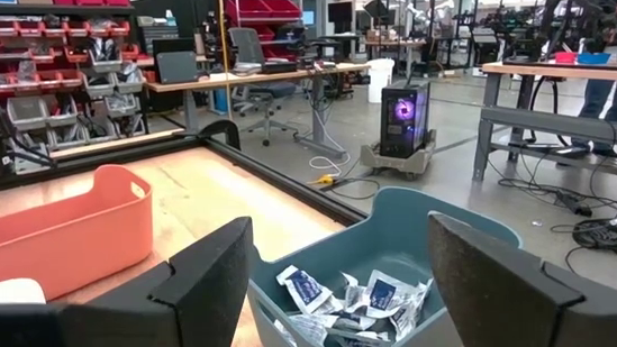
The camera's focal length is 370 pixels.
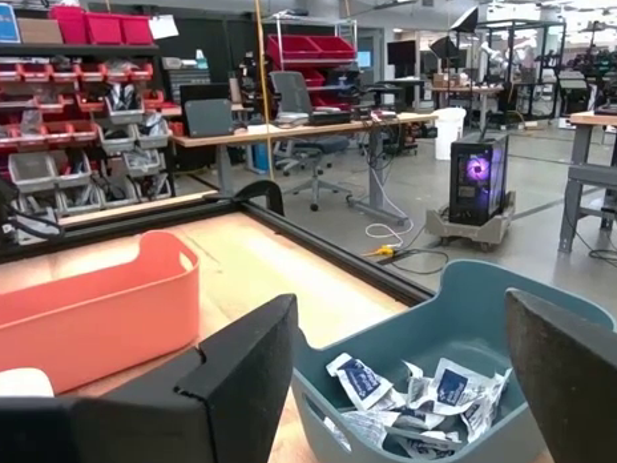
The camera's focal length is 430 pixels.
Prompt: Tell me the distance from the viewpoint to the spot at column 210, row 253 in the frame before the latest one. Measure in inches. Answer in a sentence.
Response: The camera sees the spot at column 210, row 253 in the frame before the latest one at a depth of 3.0 in.

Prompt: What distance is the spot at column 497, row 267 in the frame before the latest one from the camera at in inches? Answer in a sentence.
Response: The distance between the lens and the spot at column 497, row 267 in the frame before the latest one is 2.9 in.

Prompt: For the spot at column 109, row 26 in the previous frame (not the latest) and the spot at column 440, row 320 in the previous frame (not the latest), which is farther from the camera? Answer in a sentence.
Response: Comparing the spot at column 109, row 26 in the previous frame (not the latest) with the spot at column 440, row 320 in the previous frame (not the latest), the object at greater depth is the spot at column 109, row 26 in the previous frame (not the latest).

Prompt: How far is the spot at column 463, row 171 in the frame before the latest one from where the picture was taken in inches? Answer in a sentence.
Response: The spot at column 463, row 171 in the frame before the latest one is at a depth of 114.4 in.

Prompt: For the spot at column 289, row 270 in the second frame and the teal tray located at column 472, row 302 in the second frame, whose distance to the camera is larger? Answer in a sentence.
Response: Of the spot at column 289, row 270 in the second frame and the teal tray located at column 472, row 302 in the second frame, the one with the larger depth is the spot at column 289, row 270 in the second frame.

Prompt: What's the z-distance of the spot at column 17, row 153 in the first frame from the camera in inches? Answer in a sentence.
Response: The spot at column 17, row 153 in the first frame sits 24.9 in from the camera.

